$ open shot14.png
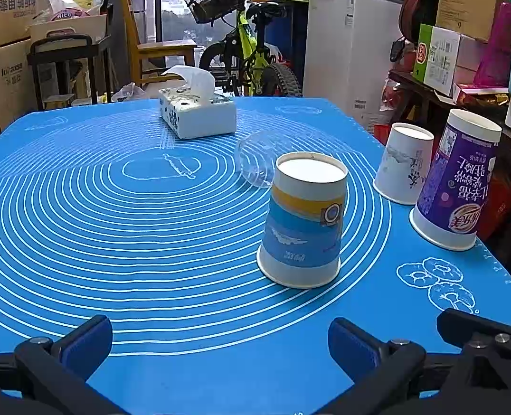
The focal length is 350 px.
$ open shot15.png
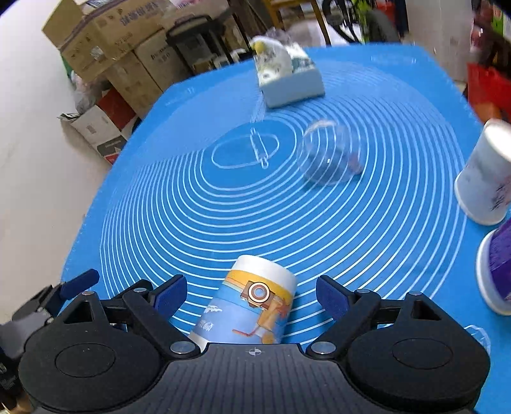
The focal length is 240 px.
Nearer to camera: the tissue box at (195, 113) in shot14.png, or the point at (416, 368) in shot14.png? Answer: point at (416, 368) in shot14.png
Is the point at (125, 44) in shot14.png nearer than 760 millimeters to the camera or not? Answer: no
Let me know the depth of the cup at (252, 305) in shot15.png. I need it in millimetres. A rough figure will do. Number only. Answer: 143
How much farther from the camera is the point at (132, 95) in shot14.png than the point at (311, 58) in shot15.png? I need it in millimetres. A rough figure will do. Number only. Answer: 1340
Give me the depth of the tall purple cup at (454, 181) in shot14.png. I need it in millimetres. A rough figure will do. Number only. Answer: 293
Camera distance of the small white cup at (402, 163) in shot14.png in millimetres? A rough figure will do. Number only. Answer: 369
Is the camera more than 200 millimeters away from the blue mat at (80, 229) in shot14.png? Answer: yes
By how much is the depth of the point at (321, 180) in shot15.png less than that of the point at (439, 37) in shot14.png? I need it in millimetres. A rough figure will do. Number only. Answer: 714
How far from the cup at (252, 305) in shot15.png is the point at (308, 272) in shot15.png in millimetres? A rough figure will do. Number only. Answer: 72
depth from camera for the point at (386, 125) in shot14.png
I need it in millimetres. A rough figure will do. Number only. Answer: 1206
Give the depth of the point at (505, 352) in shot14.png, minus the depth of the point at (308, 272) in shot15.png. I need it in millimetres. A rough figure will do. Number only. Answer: -116
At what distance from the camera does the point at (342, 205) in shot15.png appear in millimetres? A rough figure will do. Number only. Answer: 215
